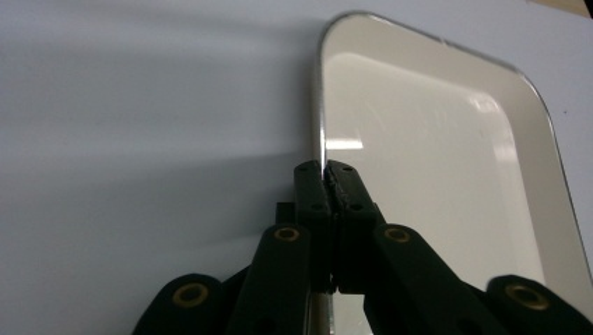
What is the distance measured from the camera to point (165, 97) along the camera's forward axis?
0.343ft

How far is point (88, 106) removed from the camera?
0.094 metres

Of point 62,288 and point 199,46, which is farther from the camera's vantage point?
point 199,46

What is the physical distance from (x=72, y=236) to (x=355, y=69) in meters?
0.124

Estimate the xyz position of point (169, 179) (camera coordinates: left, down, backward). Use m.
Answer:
(0.041, 0.004, -0.099)

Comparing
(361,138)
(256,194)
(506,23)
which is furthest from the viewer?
(506,23)

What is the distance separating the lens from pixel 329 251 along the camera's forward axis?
7.2cm

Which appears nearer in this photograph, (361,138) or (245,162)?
(245,162)

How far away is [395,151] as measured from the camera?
0.455ft

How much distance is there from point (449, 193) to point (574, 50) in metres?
0.222

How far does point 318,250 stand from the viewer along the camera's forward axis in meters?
0.072

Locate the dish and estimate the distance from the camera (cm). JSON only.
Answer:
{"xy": [434, 161], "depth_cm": 14.9}

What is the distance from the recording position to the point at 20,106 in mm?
87

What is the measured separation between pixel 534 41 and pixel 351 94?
194 millimetres

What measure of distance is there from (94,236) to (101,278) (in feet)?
0.039

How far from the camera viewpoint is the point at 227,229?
0.336 feet

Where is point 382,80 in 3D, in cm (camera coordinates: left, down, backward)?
(-4.2, -4.2, -14.7)

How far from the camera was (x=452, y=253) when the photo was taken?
139 millimetres
